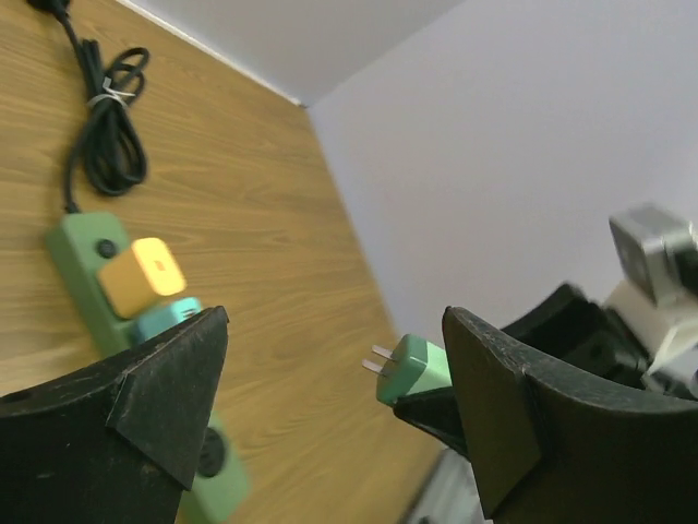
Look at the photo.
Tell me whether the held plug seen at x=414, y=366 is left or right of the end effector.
Right
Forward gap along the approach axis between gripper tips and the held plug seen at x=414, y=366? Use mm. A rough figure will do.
25 mm
